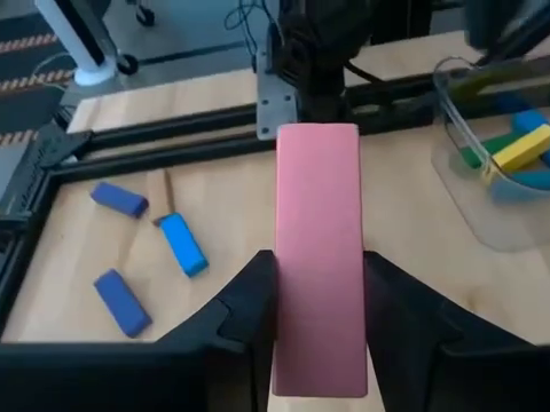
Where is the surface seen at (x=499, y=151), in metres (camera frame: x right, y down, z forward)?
(0.233, -0.057, 0.379)

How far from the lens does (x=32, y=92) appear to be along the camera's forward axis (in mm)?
2354

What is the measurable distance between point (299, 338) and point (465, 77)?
0.392 meters

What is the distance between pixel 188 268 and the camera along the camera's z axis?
1.234 ft

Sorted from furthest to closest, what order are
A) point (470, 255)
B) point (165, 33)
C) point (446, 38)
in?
point (165, 33) > point (446, 38) > point (470, 255)

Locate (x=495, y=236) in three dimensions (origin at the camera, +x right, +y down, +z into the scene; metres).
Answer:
(0.209, 0.029, 0.344)

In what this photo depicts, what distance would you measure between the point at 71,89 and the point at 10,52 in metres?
0.949

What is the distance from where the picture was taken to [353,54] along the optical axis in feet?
1.237

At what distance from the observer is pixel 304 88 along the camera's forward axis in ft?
1.328

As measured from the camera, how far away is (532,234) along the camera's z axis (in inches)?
13.35

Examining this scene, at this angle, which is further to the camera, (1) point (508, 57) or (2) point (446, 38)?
(2) point (446, 38)

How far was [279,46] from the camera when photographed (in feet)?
1.257

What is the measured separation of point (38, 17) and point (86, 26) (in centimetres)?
134.9

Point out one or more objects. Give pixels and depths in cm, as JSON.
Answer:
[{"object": "long pink block", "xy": [317, 229], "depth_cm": 10.1}]

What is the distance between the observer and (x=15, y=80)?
2.484 metres

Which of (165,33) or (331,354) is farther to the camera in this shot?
(165,33)

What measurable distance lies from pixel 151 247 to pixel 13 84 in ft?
8.922

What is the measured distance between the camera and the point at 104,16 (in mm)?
2769
